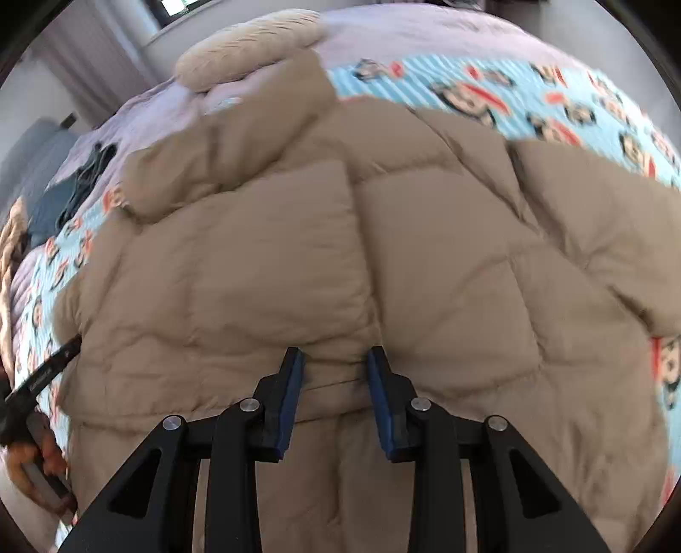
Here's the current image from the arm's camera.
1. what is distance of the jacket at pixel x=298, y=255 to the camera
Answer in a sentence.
The depth of the jacket at pixel x=298, y=255 is 123 millimeters.
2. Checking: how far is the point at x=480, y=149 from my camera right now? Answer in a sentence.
Along the camera's viewing axis, the point at x=480, y=149 is 133 millimeters out.
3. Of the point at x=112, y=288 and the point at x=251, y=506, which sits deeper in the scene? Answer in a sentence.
Comparing how far the point at x=112, y=288 and the point at x=251, y=506 are from the camera, the farther is the point at x=112, y=288.
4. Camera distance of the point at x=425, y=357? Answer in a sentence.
From the viewpoint of this photo, the point at x=425, y=357 is 109 millimeters away.
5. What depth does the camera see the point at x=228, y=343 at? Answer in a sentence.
From where the picture was taken, the point at x=228, y=343 is about 122 millimeters away.
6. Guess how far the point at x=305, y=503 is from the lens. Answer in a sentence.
The depth of the point at x=305, y=503 is 93 millimeters.
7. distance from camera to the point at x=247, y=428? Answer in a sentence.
The estimated depth of the point at x=247, y=428 from the camera is 66 millimeters.
